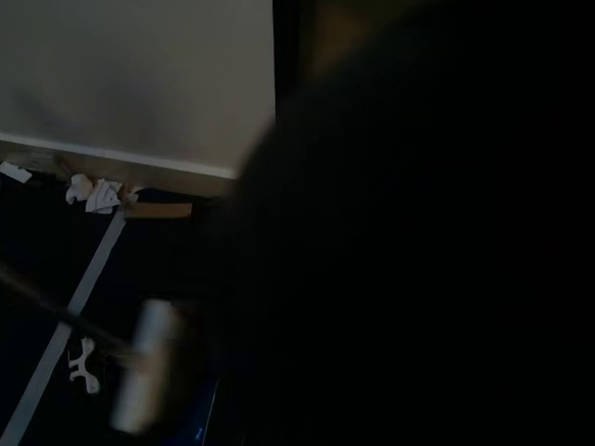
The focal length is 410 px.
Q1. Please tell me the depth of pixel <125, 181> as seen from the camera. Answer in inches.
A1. 33.3 inches

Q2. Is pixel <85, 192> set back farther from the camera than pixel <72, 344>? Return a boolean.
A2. True

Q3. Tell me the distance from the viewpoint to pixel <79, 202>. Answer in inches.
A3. 33.1 inches

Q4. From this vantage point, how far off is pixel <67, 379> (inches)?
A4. 26.0 inches

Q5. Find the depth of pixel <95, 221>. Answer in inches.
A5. 32.4 inches

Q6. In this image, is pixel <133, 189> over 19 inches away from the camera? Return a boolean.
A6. True

